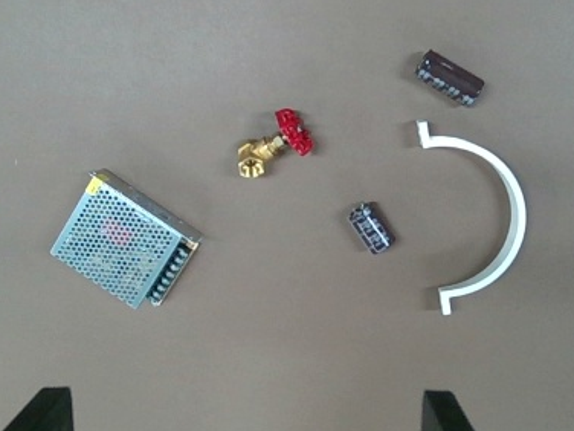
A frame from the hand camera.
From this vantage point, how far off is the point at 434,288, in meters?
Maybe 0.622 meters.
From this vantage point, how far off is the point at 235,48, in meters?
Maybe 0.590 meters.
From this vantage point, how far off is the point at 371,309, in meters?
Maybe 0.633 meters.
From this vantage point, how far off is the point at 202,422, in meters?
Maybe 0.678 meters.
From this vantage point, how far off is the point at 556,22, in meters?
Maybe 0.558 meters.
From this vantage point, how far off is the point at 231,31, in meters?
Maybe 0.587 meters.
